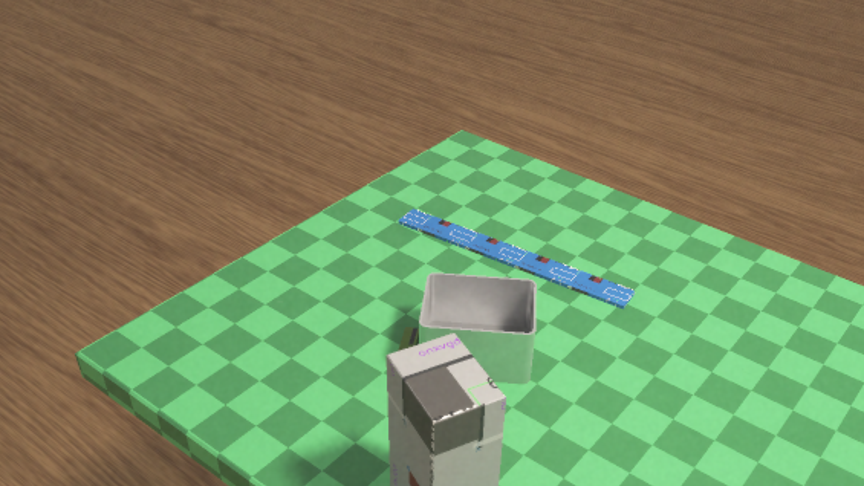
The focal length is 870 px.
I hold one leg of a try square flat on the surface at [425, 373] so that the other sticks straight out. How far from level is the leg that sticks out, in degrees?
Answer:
90°
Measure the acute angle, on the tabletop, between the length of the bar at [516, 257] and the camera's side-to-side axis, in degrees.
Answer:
33°
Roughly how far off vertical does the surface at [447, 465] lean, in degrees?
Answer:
0°
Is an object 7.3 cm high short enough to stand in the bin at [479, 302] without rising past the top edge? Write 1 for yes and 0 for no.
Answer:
0
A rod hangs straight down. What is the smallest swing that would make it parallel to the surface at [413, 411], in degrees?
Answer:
0°
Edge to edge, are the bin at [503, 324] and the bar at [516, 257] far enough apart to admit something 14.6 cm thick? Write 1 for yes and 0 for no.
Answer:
0
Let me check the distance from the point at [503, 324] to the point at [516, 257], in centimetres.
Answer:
10.2 cm
